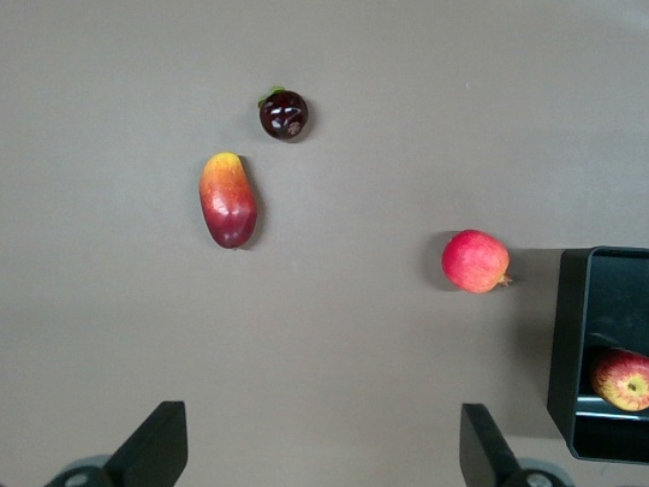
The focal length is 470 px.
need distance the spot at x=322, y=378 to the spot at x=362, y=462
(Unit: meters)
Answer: 0.131 m
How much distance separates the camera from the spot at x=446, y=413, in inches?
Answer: 24.3 in
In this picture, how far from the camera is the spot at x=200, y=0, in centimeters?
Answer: 62.7 cm
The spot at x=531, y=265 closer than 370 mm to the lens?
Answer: no
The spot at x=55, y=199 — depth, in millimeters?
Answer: 670 mm
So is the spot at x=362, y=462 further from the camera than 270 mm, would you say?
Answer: yes
